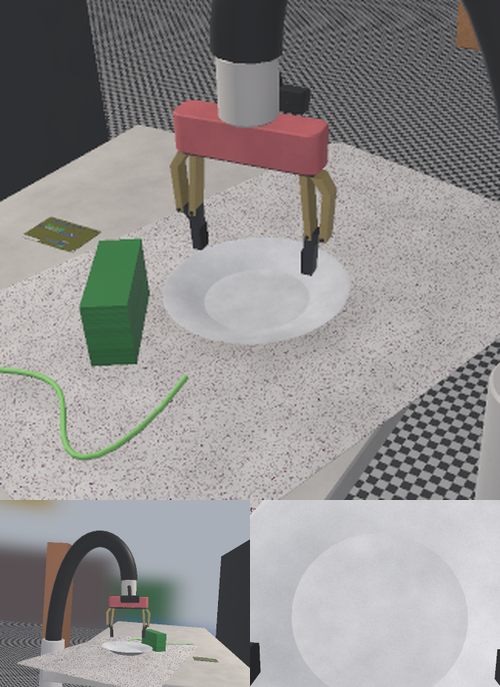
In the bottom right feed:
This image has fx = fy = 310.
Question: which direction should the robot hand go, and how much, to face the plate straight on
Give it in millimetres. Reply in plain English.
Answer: Shift it 5 millimeters to the right and 14 millimeters up.

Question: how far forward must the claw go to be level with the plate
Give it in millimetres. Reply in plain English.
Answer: Roughly 51 millimeters.

